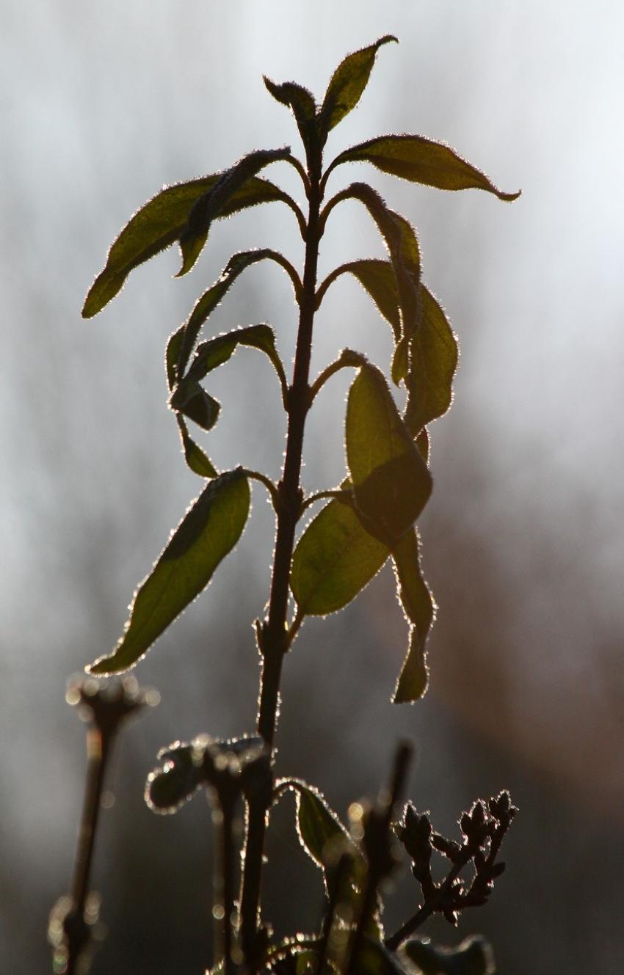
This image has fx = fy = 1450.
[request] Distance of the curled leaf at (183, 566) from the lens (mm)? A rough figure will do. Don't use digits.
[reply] Three hundred forty-eight millimetres
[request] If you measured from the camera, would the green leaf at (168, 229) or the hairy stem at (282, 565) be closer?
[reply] The hairy stem
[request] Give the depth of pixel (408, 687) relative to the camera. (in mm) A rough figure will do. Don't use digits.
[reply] Three hundred forty-six millimetres
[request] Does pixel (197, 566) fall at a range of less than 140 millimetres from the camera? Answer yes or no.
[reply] No
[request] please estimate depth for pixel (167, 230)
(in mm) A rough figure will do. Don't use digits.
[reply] Three hundred eighty-five millimetres
